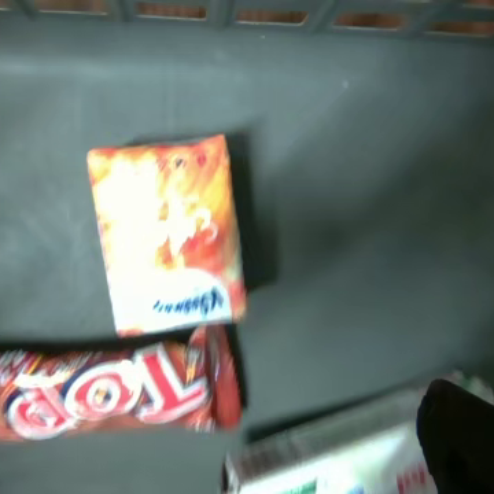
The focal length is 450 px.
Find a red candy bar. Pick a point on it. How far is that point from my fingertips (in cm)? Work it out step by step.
Where the fingertips would meet: pixel (197, 405), depth ~ 9.5 cm
Red candy bar: pixel (166, 383), depth ~ 18.7 cm
Ahead = object depth - fingertip depth = 18.7 - 9.5 = 9.2 cm
Right of the fingertips ~ -1.4 cm
Down from the fingertips ~ 2.3 cm
Total distance = sqrt(ahead**2 + right**2 + down**2) = sqrt(9.2**2 + (-1.4)**2 + 2.3**2) = 9.6 cm
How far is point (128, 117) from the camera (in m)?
0.19
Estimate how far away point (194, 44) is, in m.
0.18
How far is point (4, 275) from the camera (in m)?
0.20
